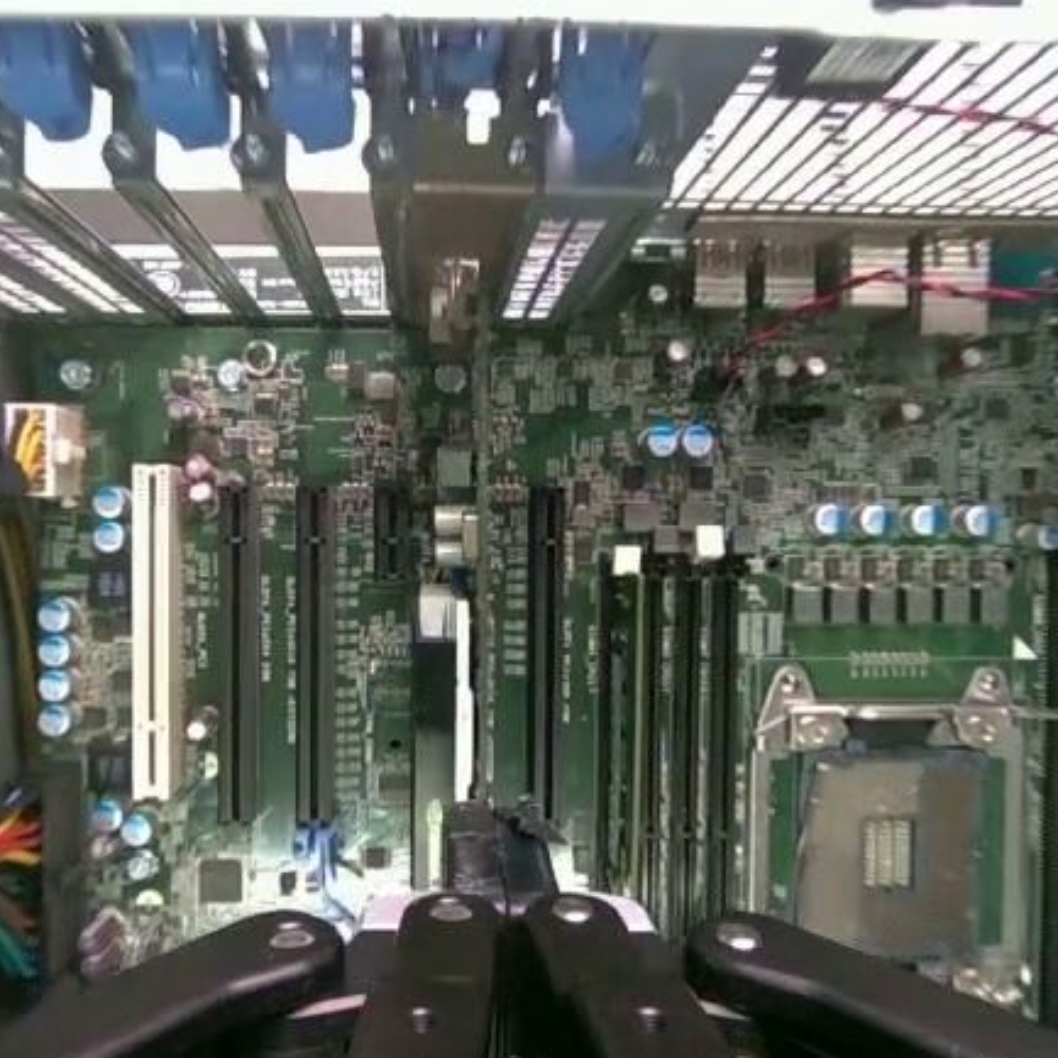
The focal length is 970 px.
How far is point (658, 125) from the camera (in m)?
0.15
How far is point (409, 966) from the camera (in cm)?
9.6
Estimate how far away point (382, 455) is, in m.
0.26
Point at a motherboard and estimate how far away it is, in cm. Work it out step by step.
Pixel: (704, 612)
Edges: (45, 594), (1046, 634)
Span in the image = √((1046 − 45)² + (634 − 594)²) = 1002 px
Real span ≈ 27.4 cm
Distance from the camera = focal length × real span ÷ span in the image = 970 × 27.4 ÷ 1002 = 26.5 cm
